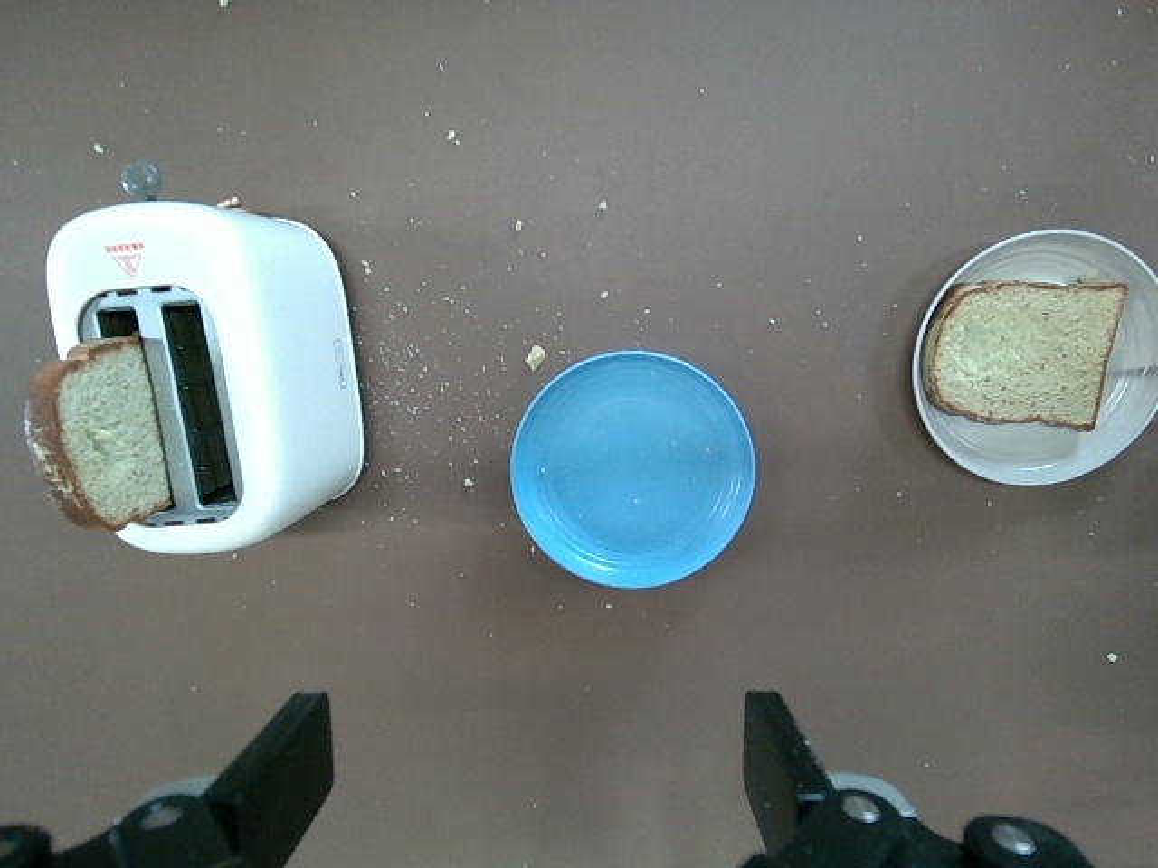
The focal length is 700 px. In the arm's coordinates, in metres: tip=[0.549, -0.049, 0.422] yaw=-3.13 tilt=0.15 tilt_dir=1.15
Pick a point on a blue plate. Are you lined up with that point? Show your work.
Blue plate: at (634, 456)
Going straight down, the gripper lands at: (603, 404)
Gap right in the picture ~ 0.024 m
Gap up in the picture ~ -0.044 m
Picture right, in the arm's axes = (cos(yaw), sin(yaw)) = (cos(-3.13), sin(-3.13)) = (-1.000, -0.012)
Picture up, in the arm's axes = (-sin(yaw), cos(yaw)) = (0.012, -1.000)
Move = gap right * picture right + gap up * picture up = 0.024 * (-1.000, -0.012) + (-0.044) * (0.012, -1.000) = (-0.025, 0.044) m
Goal = tip + move = (0.549, -0.049) + (-0.025, 0.044) = (0.524, -0.005) m
Distance to move = sqrt((-0.025)**2 + 0.044**2) = 0.051 m
Lined up (within 0.02 m)? 0.051 >= 0.02, so no
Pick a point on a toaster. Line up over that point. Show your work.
Toaster: at (230, 297)
Going straight down, the gripper lands at: (603, 404)
Gap right in the picture ~ -0.220 m
Gap up in the picture ~ 0.093 m
Picture right, in the arm's axes = (cos(yaw), sin(yaw)) = (cos(-3.13), sin(-3.13)) = (-1.000, -0.012)
Picture up, in the arm's axes = (-sin(yaw), cos(yaw)) = (0.012, -1.000)
Move = gap right * picture right + gap up * picture up = -0.220 * (-1.000, -0.012) + 0.093 * (0.012, -1.000) = (0.221, -0.090) m
Goal = tip + move = (0.549, -0.049) + (0.221, -0.090) = (0.770, -0.139) m
Distance to move = sqrt(0.221**2 + (-0.090)**2) = 0.239 m
Lined up to begin with (within 0.02 m)? 0.239 >= 0.02, so no
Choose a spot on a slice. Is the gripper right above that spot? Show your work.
Slice: at (91, 415)
Going straight down, the gripper lands at: (603, 404)
Gap right in the picture ~ -0.280 m
Gap up in the picture ~ 0.030 m
Picture right, in the arm's axes = (cos(yaw), sin(yaw)) = (cos(-3.13), sin(-3.13)) = (-1.000, -0.012)
Picture up, in the arm's axes = (-sin(yaw), cos(yaw)) = (0.012, -1.000)
Move = gap right * picture right + gap up * picture up = -0.280 * (-1.000, -0.012) + 0.030 * (0.012, -1.000) = (0.280, -0.027) m
Goal = tip + move = (0.549, -0.049) + (0.280, -0.027) = (0.829, -0.076) m
Distance to move = sqrt(0.280**2 + (-0.027)**2) = 0.281 m
Lined up (within 0.02 m)? 0.281 >= 0.02, so no
